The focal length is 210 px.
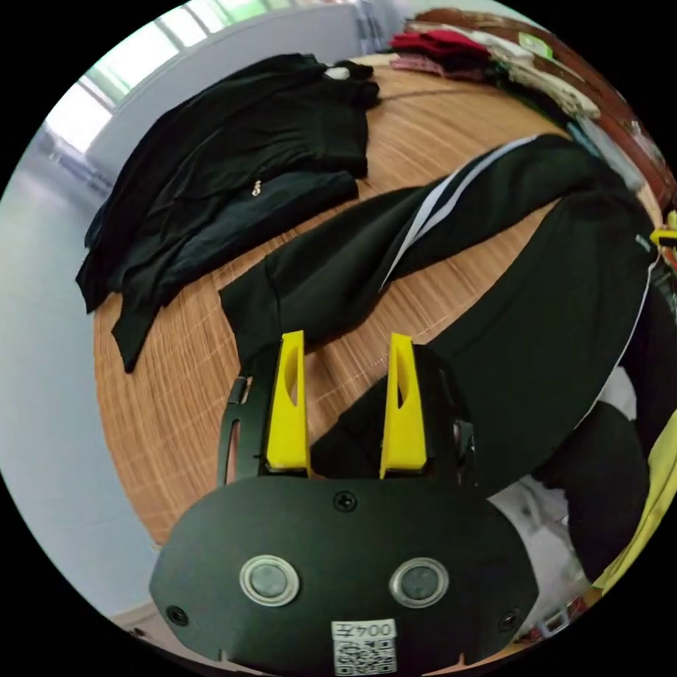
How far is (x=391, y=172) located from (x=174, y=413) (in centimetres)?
56.5

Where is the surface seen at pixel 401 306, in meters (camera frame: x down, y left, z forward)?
(-0.038, -0.075, 0.240)

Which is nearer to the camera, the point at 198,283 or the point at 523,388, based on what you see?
the point at 523,388

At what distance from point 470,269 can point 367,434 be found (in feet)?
0.777

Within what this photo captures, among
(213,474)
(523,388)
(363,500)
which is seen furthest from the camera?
(213,474)

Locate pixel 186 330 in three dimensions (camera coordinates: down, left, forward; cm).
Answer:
(-1.5, 27.4, 31.7)

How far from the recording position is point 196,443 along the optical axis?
276 mm

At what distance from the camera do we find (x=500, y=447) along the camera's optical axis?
0.170m

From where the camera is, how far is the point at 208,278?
32.5 centimetres

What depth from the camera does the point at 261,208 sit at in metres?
0.277

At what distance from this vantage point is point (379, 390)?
217 millimetres

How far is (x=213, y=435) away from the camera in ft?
0.888

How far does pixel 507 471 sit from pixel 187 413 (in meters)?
0.468

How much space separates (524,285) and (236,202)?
1.544 ft

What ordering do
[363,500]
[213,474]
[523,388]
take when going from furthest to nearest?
[213,474] > [523,388] > [363,500]

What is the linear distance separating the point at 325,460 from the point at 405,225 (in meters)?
0.292

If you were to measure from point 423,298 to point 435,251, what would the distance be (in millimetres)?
64

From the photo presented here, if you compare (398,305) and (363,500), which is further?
(398,305)

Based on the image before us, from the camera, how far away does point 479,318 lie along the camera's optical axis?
8.05 inches

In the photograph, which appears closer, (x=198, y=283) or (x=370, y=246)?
(x=370, y=246)

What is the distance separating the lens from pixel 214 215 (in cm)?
31.1

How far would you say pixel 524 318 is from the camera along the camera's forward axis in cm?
18.9

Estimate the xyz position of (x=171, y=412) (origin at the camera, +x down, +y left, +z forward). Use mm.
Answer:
(135, 310, 298)
